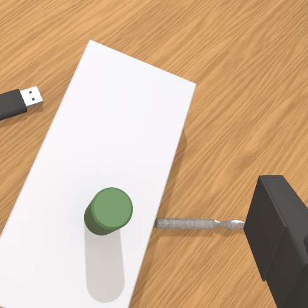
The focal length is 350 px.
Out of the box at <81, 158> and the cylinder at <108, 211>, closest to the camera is the cylinder.
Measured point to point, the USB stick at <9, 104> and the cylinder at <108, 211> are 11.4 centimetres apart.
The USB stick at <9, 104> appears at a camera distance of 22.1 centimetres.
